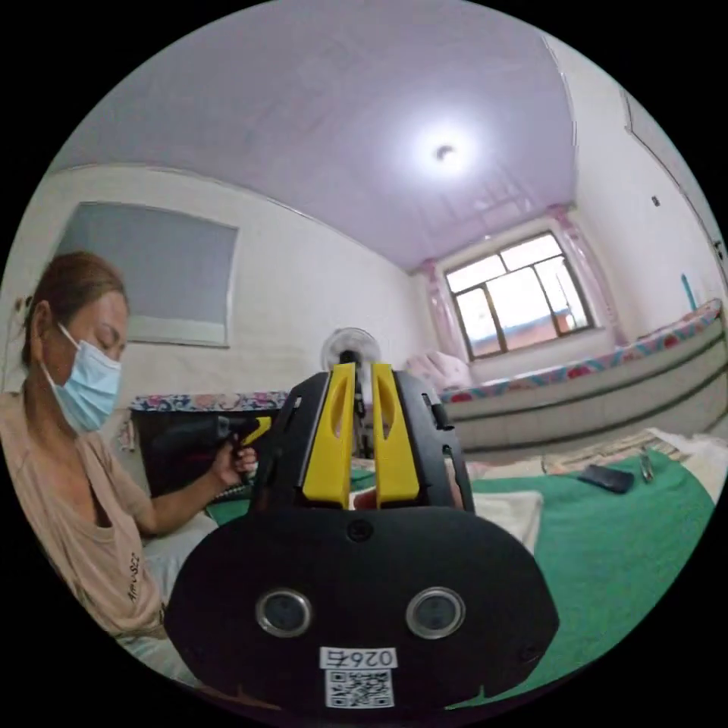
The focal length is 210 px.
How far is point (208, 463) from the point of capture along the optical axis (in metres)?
0.74

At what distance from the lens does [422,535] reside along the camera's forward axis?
0.04 m

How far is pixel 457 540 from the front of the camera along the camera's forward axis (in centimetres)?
4.1

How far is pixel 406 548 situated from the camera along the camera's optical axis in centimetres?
4.1

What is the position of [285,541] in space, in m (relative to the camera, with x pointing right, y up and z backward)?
(-0.020, -0.044, -0.041)

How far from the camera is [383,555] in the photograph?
0.04 metres

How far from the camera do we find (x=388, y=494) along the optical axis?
6.0 centimetres

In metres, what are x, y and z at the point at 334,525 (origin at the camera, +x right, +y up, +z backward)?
(-0.008, -0.040, -0.046)

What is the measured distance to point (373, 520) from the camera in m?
0.05

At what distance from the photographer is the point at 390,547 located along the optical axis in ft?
0.14

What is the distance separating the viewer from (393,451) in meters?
0.07
